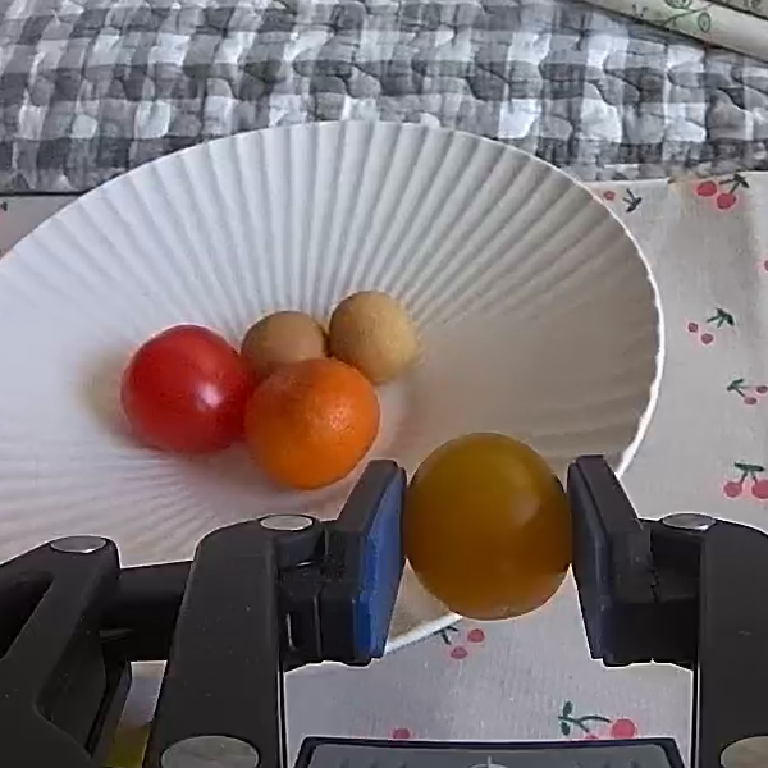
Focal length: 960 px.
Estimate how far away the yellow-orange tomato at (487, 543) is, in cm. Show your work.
Real span ≈ 2.6 cm
Opposite edges: (487, 434), (487, 620)
Apparent span = 620 - 434 = 186 px
Distance from the camera = focal length × real span / apparent span = 960 × 2.6 / 186 = 13.4 cm
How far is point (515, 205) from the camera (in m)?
0.304
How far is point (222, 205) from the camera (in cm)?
32.4
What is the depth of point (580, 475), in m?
0.125
